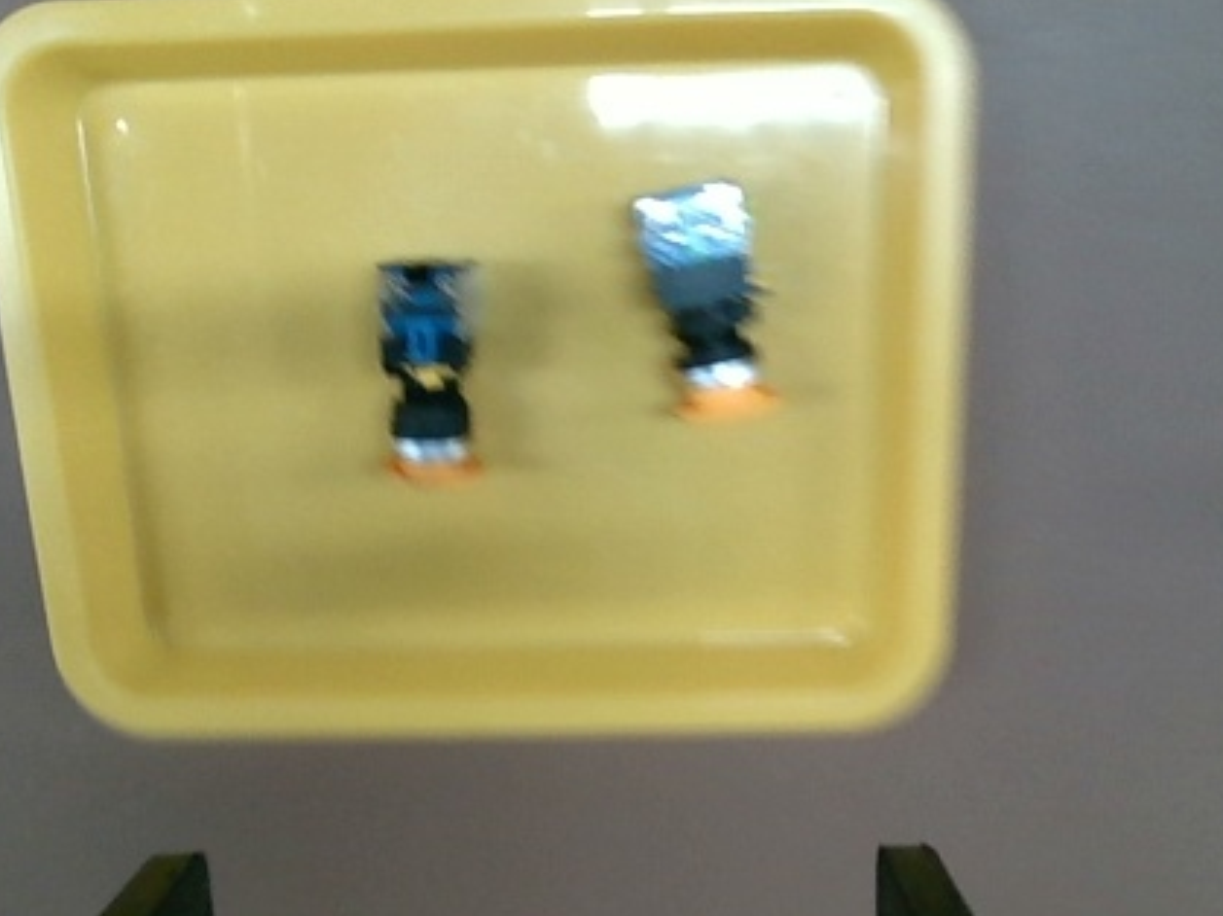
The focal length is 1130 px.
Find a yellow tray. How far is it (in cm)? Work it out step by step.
Location: (208, 161)
Endpoints: (10, 368), (961, 347)
Apparent span = √((961 − 10)² + (368 − 347)²) = 951 px
Real span ≈ 33.1 cm
Distance = focal length × real span ÷ apparent span = 1130 × 33.1 ÷ 951 = 39.3 cm
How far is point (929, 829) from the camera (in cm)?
45.2
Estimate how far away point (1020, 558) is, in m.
0.423
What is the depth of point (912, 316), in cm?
38.5
